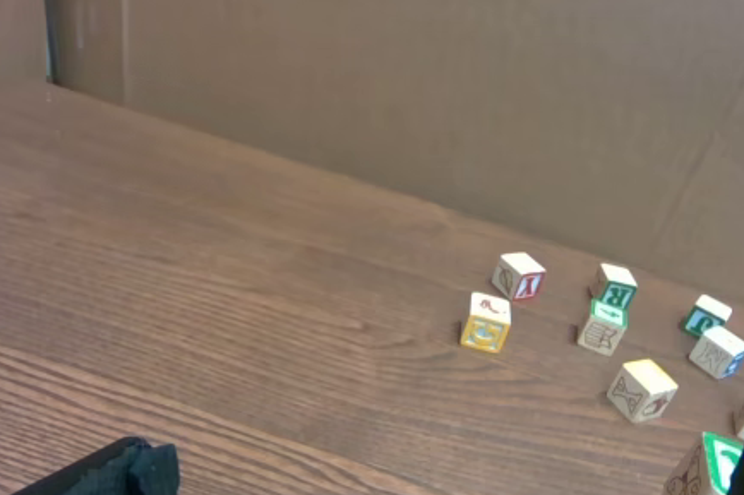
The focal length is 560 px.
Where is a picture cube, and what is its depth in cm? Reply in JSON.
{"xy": [486, 331], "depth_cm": 40.6}
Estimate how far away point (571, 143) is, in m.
0.577
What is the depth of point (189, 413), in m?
0.297
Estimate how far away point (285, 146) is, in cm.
65.3
